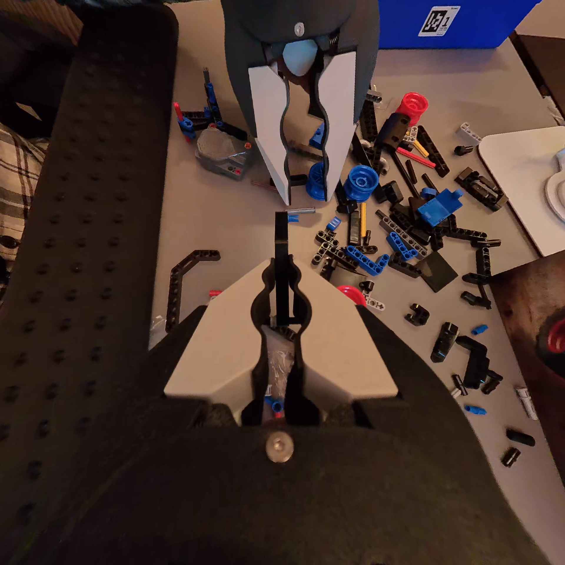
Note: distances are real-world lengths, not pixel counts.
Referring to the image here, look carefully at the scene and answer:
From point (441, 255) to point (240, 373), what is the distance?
0.244 meters

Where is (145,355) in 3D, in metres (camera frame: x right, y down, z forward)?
(-0.104, 0.055, 0.180)

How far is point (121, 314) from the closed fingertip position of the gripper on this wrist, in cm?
12.7

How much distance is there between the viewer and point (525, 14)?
32.1 cm

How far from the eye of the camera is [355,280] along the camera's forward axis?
0.218 meters

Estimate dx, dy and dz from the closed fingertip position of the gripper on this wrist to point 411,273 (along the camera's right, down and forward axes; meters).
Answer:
(0.121, 0.007, 0.071)

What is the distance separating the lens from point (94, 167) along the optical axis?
0.685ft

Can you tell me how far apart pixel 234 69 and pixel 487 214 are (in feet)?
0.932

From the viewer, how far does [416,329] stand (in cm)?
21.2

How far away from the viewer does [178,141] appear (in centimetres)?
25.1

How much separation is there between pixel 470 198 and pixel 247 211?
24.8 centimetres

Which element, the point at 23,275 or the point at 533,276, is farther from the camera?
the point at 533,276

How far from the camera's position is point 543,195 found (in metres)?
0.272

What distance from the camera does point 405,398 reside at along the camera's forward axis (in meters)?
0.063

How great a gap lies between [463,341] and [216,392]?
0.226 metres

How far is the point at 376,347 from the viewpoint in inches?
3.03

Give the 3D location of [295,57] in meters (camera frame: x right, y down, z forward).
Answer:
(0.009, -0.163, 0.172)

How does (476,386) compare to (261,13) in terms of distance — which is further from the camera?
(476,386)

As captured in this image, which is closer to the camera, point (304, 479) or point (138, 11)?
point (304, 479)

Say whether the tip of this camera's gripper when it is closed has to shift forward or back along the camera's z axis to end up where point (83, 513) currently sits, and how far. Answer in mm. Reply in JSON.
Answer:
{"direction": "back", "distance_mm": 111}

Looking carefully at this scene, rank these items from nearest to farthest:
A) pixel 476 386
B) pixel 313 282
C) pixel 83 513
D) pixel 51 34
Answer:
pixel 83 513, pixel 313 282, pixel 476 386, pixel 51 34

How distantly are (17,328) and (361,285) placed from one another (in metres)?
0.261

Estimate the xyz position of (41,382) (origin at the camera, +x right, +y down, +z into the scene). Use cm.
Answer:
(-15.8, 6.6, 15.5)

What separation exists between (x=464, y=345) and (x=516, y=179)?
0.219 m

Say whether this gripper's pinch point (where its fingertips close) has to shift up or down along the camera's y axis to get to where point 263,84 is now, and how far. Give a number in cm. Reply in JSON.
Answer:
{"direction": "up", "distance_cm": 12.1}

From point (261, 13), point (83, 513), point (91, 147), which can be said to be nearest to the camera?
point (83, 513)

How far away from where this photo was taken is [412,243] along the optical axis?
23.1 centimetres
